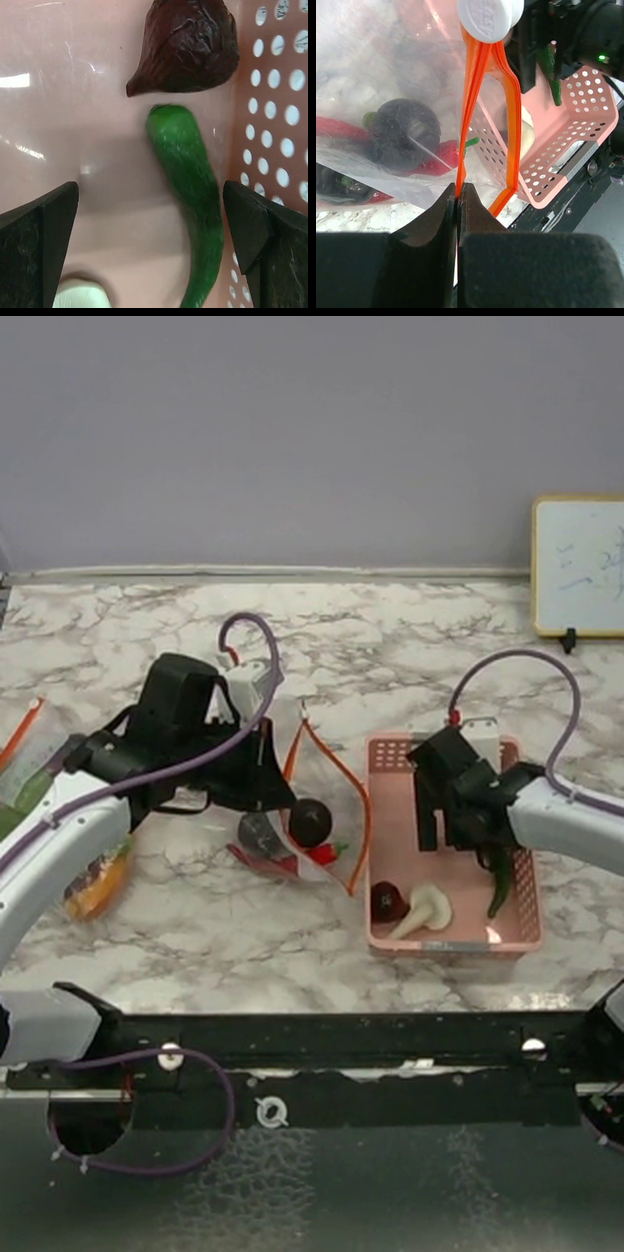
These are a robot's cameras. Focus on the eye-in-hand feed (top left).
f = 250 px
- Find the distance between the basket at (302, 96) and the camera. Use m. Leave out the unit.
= 0.10
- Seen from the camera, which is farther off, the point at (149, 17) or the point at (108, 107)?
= point at (108, 107)
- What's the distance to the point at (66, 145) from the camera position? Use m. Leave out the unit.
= 0.15
